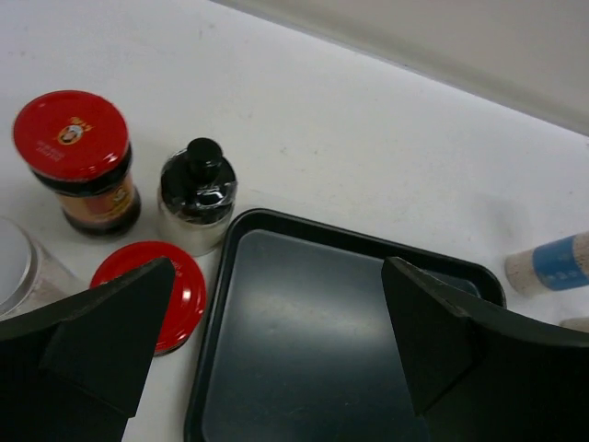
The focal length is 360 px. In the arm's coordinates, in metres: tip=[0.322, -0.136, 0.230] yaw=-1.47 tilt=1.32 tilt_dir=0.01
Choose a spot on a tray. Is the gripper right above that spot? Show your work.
Tray: pixel (299, 363)
Where the gripper would land: (211, 329)
Error right in the image ~ 0.091 m
Error up in the image ~ -0.025 m
Image right, in the arm's axes = (cos(yaw), sin(yaw)) = (cos(-1.47), sin(-1.47)) = (0.101, -0.995)
Image up, in the arm's axes = (-sin(yaw), cos(yaw)) = (0.995, 0.101)
Move = error right * image right + error up * image up = 0.091 * (0.101, -0.995) + (-0.025) * (0.995, 0.101) = (-0.016, -0.093) m
Goal = tip + move = (0.322, -0.136) + (-0.016, -0.093) = (0.306, -0.229) m
Distance to move = sqrt((-0.016)**2 + (-0.093)**2) = 0.094 m
Lined up (within 0.02 m)? 0.094 >= 0.02, so no
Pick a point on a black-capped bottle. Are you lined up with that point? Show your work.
Black-capped bottle: pixel (197, 191)
Where the gripper would land: (211, 329)
Error right in the image ~ -0.030 m
Error up in the image ~ 0.083 m
Image right, in the arm's axes = (cos(yaw), sin(yaw)) = (cos(-1.47), sin(-1.47)) = (0.101, -0.995)
Image up, in the arm's axes = (-sin(yaw), cos(yaw)) = (0.995, 0.101)
Move = error right * image right + error up * image up = -0.030 * (0.101, -0.995) + 0.083 * (0.995, 0.101) = (0.080, 0.038) m
Goal = tip + move = (0.322, -0.136) + (0.080, 0.038) = (0.402, -0.098) m
Distance to move = sqrt(0.080**2 + 0.038**2) = 0.089 m
Lined up (within 0.02 m)? 0.089 >= 0.02, so no
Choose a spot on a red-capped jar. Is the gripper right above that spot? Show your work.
Red-capped jar: pixel (70, 135)
Where the gripper would land: (211, 329)
Error right in the image ~ -0.113 m
Error up in the image ~ 0.099 m
Image right, in the arm's axes = (cos(yaw), sin(yaw)) = (cos(-1.47), sin(-1.47)) = (0.101, -0.995)
Image up, in the arm's axes = (-sin(yaw), cos(yaw)) = (0.995, 0.101)
Move = error right * image right + error up * image up = -0.113 * (0.101, -0.995) + 0.099 * (0.995, 0.101) = (0.087, 0.122) m
Goal = tip + move = (0.322, -0.136) + (0.087, 0.122) = (0.409, -0.014) m
Distance to move = sqrt(0.087**2 + 0.122**2) = 0.150 m
Lined up (within 0.02 m)? 0.150 >= 0.02, so no
